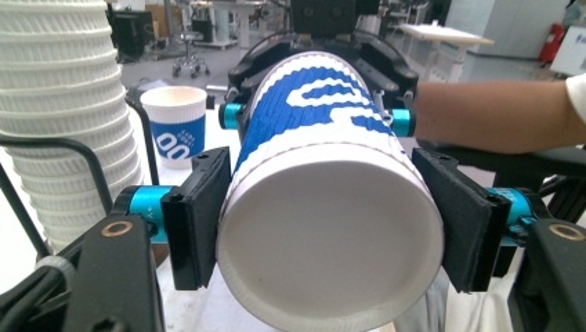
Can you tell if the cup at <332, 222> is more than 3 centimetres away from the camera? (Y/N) Y.
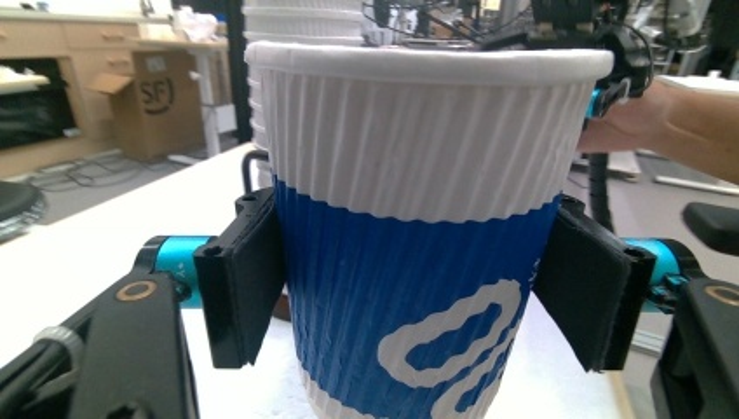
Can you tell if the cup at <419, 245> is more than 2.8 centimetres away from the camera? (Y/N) Y.
